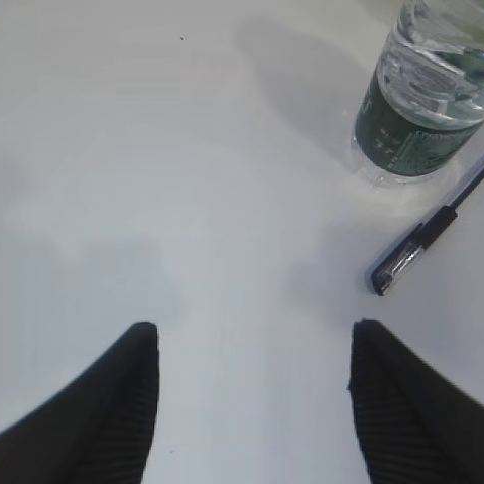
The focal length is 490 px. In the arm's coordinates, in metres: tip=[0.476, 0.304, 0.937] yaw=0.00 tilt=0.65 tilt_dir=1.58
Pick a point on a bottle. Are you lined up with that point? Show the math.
Bottle: at (447, 82)
Going straight down, the gripper lands at: (251, 364)
Offset right in the picture ≈ 0.078 m
Offset up in the picture ≈ 0.110 m
Picture right, in the arm's axes = (cos(yaw), sin(yaw)) = (cos(0.00), sin(0.00)) = (1.000, 0.000)
Picture up, in the arm's axes = (-sin(yaw), cos(yaw)) = (0.000, 1.000)
Move = offset right × picture right + offset up × picture up = 0.078 × (1.000, 0.000) + 0.110 × (0.000, 1.000) = (0.078, 0.110) m
Goal = tip + move = (0.476, 0.304) + (0.078, 0.110) = (0.554, 0.414) m
Length of the move = √(0.078² + 0.110²) = 0.135 m
Lined up (within 0.02 m)? 0.135 ≥ 0.02, so no
